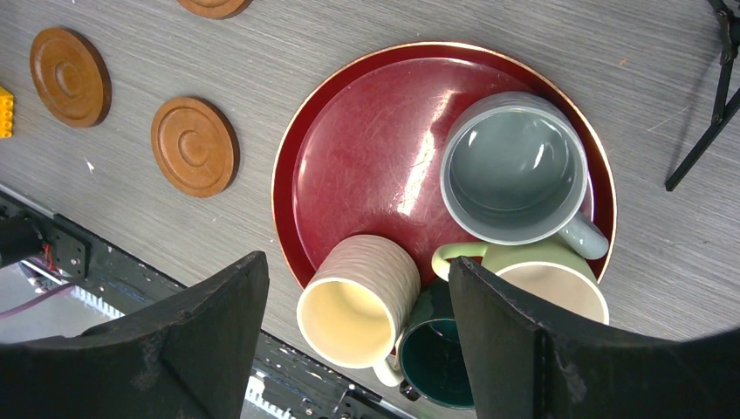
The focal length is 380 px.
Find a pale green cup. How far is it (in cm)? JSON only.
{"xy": [540, 266], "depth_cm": 25.5}
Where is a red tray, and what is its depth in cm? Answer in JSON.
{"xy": [355, 175], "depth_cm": 36.7}
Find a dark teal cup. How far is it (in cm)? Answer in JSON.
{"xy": [430, 349], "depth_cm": 36.0}
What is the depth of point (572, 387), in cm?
6.2
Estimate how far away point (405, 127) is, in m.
0.34
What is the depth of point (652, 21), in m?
0.26
